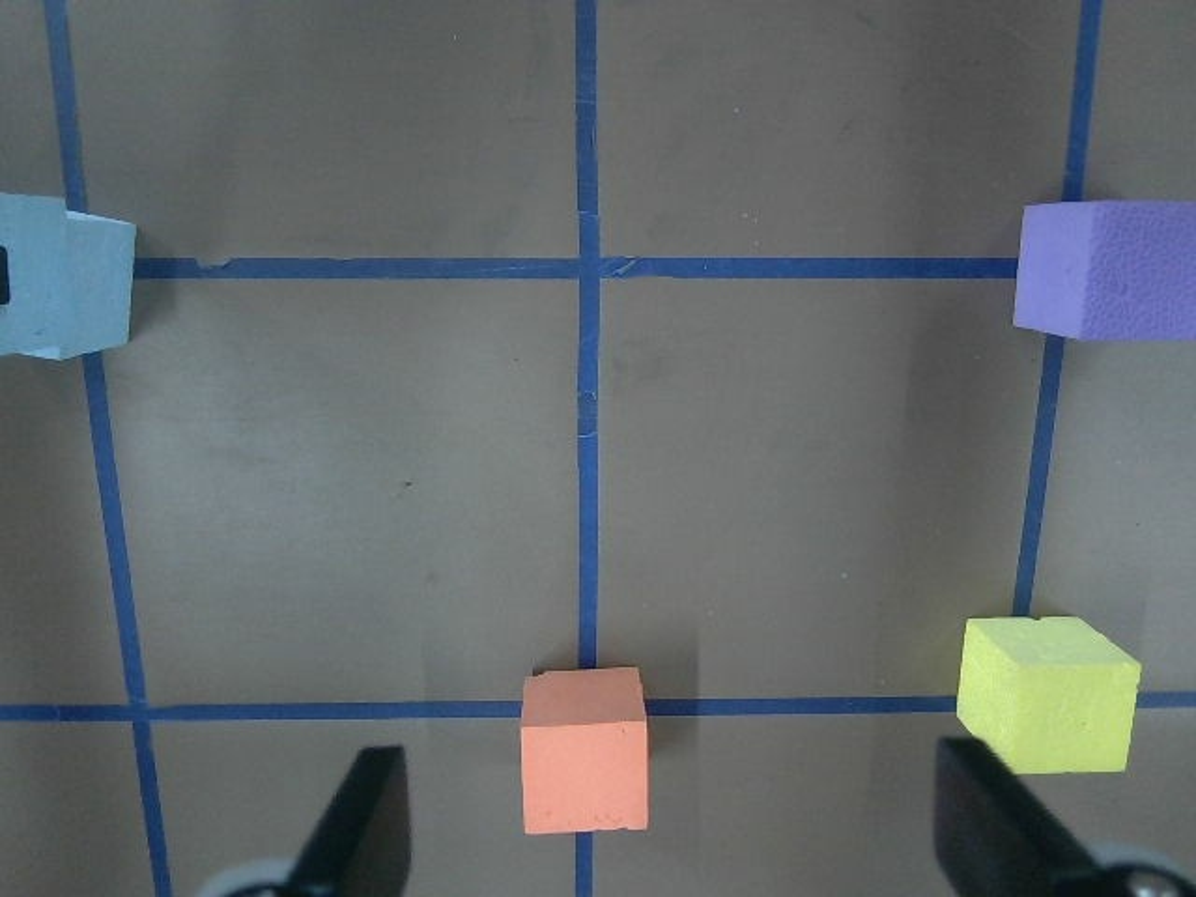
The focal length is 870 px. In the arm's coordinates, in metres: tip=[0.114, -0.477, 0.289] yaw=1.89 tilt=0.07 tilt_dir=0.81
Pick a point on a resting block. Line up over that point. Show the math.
Resting block: pixel (583, 729)
Where the gripper would land: (611, 470)
Offset right in the image ≈ -0.017 m
Offset up in the image ≈ -0.116 m
Image right, in the arm's axes = (cos(yaw), sin(yaw)) = (cos(1.89), sin(1.89)) = (-0.314, 0.949)
Image up, in the arm's axes = (-sin(yaw), cos(yaw)) = (-0.949, -0.314)
Move = offset right × image right + offset up × image up = -0.017 × (-0.314, 0.949) + (-0.116) × (-0.949, -0.314) = (0.115, 0.020) m
New position = tip + move = (0.114, -0.477) + (0.115, 0.020) = (0.229, -0.457) m
Length of the move = √(0.115² + 0.020²) = 0.117 m
Lined up already (within 0.02 m)? 0.117 ≥ 0.02, so no
